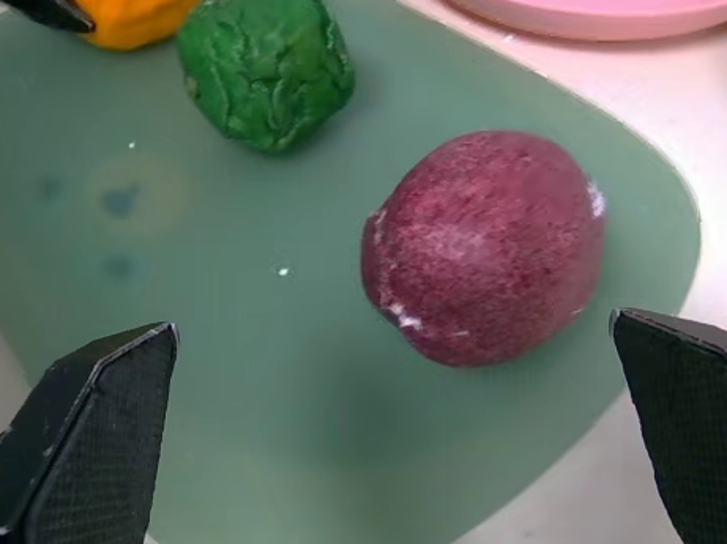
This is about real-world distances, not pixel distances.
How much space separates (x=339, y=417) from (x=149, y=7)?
192 millimetres

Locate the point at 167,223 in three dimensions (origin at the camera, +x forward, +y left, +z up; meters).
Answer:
(0.217, 0.069, 0.017)

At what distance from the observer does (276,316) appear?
19.0 cm

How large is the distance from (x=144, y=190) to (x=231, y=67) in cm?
5.8

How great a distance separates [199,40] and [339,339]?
109 millimetres

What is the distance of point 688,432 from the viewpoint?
0.08 m

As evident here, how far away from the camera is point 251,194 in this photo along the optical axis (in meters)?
0.22

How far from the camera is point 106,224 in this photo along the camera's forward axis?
0.22 metres

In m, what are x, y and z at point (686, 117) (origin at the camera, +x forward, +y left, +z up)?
(0.235, -0.119, 0.057)

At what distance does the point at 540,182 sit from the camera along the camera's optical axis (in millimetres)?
149

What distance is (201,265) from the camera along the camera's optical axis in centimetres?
20.4

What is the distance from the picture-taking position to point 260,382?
17.7cm

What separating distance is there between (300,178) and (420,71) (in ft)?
0.25

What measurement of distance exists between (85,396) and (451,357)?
0.11 metres

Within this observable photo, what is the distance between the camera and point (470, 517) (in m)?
0.15

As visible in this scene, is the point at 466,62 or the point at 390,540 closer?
the point at 390,540

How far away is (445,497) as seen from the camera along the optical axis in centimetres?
15.6

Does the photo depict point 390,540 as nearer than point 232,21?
Yes

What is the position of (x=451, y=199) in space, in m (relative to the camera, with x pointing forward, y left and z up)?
(0.147, -0.020, 0.017)

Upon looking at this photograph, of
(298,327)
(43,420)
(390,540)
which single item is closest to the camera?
(43,420)

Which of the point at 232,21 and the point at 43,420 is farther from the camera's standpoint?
the point at 232,21

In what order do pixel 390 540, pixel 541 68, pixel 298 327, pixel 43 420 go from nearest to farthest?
pixel 43 420
pixel 390 540
pixel 298 327
pixel 541 68

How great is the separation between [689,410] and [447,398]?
9.3 cm
